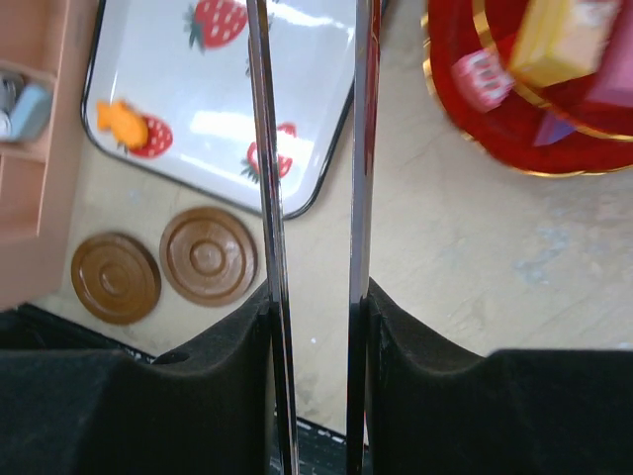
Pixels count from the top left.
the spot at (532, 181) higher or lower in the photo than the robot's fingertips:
higher
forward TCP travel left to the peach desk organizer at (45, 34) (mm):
340
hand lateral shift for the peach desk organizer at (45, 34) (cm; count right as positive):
-28.9
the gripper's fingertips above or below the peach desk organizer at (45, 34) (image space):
below
